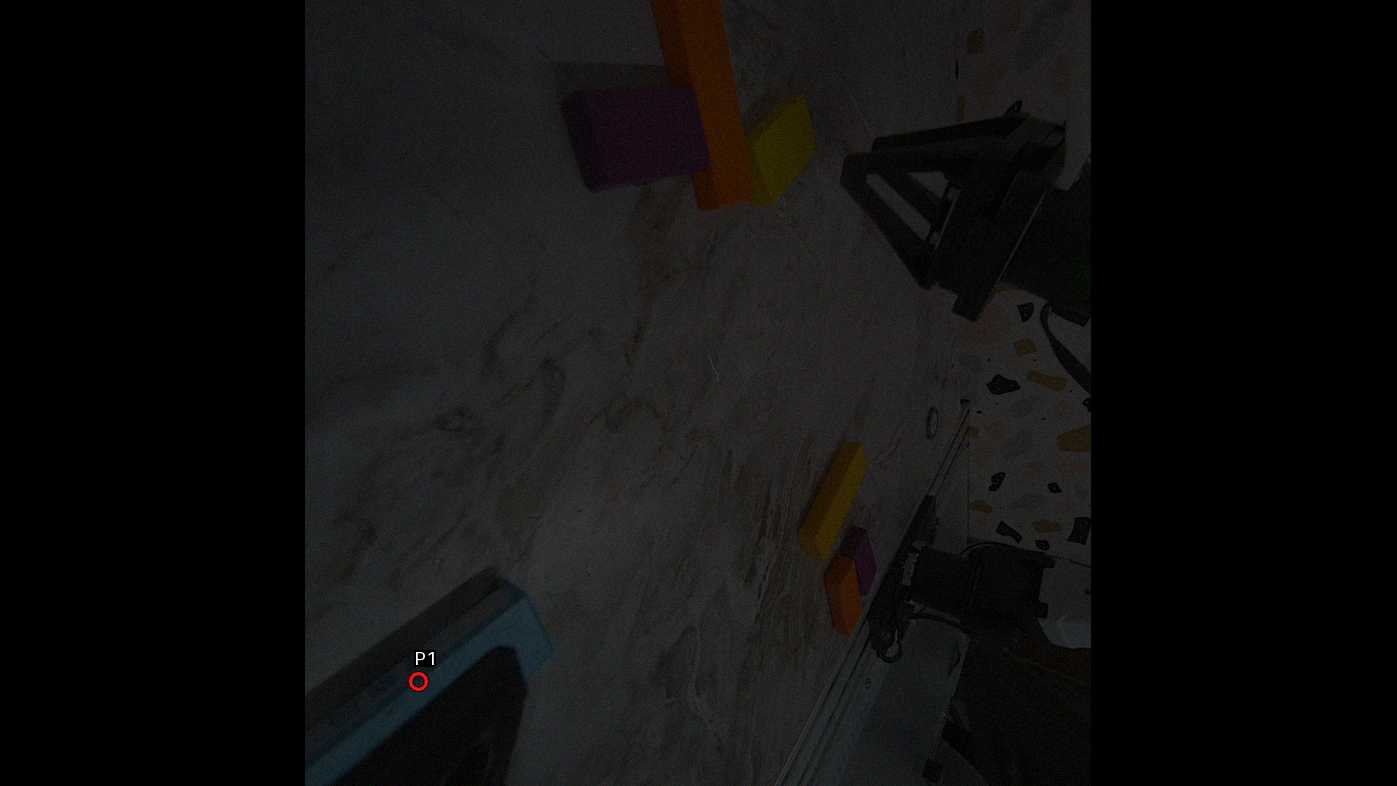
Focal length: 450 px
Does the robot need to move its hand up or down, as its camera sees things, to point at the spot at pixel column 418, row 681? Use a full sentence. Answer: Per the wrist feed, pointing the jaws at the spot at pixel column 418, row 681 needs a move down.
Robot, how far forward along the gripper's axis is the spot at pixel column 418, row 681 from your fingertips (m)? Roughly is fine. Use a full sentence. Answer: Projected onto the approach axis, the distance from the fingertips to the spot at pixel column 418, row 681 comes to 0.02 m.
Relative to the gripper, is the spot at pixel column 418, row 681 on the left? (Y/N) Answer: Y
